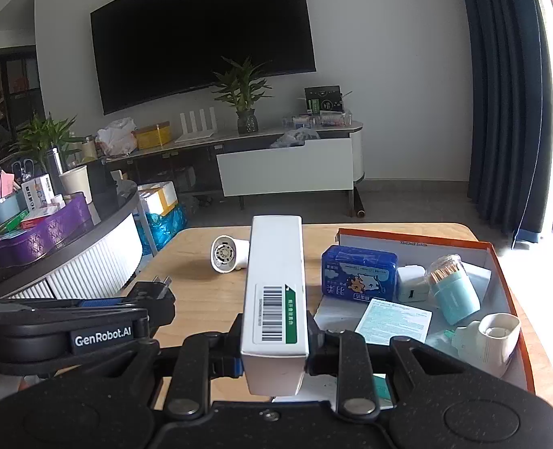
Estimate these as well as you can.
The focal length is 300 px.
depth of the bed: No bed in view.
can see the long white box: Yes.
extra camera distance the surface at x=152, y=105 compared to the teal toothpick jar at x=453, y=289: 55 inches.
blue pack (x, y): x=358, y=273
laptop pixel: Laptop not visible.
